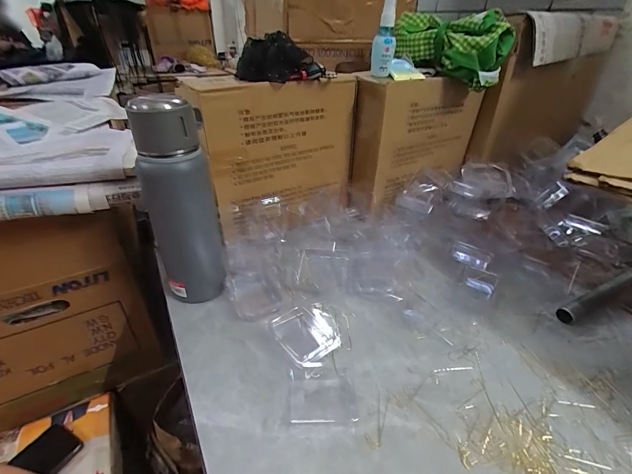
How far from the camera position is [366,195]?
0.639 metres

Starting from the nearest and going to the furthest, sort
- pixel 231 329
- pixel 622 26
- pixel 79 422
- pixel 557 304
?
pixel 231 329, pixel 557 304, pixel 79 422, pixel 622 26

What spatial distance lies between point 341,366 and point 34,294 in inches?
20.31

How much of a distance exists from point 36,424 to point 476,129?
1044 mm

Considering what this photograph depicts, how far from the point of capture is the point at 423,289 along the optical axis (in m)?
0.491

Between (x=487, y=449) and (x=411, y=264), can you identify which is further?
(x=411, y=264)

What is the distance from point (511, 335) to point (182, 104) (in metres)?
0.514

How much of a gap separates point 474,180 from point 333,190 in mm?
266

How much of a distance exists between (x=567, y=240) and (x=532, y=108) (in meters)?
0.320

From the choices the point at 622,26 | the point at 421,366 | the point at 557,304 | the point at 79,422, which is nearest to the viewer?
the point at 421,366

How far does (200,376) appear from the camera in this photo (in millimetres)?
376

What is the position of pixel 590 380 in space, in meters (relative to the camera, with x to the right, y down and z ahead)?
(0.335, 0.175, 0.388)

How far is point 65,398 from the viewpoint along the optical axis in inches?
25.73

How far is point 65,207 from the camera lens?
1.366 ft

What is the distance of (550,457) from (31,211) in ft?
2.120

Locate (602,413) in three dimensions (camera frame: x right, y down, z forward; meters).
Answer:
(0.318, 0.196, 0.353)

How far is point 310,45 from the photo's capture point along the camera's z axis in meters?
0.707

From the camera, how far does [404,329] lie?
17.33 inches

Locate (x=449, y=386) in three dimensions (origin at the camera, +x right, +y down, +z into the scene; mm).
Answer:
(158, 176, 374)

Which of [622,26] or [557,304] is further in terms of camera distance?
[622,26]

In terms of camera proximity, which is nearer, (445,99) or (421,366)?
(421,366)

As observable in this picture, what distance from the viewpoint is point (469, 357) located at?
40.9 centimetres

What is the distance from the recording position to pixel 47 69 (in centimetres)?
123.1
